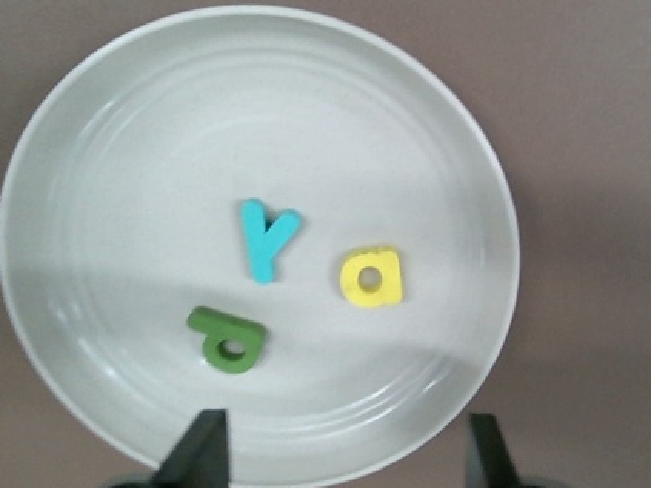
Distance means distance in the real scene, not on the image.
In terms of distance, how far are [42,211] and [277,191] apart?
0.089m

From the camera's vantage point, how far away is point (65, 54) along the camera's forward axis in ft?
0.780

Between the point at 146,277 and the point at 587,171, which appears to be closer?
the point at 587,171

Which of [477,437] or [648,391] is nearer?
[477,437]

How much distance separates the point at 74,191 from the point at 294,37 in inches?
4.13

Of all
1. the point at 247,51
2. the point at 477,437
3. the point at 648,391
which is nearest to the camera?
the point at 477,437

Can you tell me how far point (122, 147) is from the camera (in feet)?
0.785

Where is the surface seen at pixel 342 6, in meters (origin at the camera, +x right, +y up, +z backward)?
(0.007, 0.091, -0.225)

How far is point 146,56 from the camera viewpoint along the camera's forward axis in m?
0.218

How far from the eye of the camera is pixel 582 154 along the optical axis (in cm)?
23.5

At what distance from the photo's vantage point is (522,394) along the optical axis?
269 millimetres

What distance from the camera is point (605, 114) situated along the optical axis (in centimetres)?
22.9

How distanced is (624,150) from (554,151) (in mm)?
29

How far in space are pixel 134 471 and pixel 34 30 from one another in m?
0.199

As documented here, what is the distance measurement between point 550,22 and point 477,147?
0.059 meters

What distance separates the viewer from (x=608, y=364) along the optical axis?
0.859 ft

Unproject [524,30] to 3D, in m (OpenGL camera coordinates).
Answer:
(0.077, 0.083, -0.222)

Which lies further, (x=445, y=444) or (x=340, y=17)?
(x=445, y=444)

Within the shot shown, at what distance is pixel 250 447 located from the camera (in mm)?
273

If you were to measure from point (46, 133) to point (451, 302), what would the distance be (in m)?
0.167

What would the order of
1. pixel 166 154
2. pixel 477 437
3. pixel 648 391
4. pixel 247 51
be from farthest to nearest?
pixel 648 391 > pixel 166 154 > pixel 247 51 > pixel 477 437

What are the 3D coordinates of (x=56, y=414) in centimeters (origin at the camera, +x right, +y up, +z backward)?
(-12.2, -7.8, -28.8)

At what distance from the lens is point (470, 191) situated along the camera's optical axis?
22.8cm
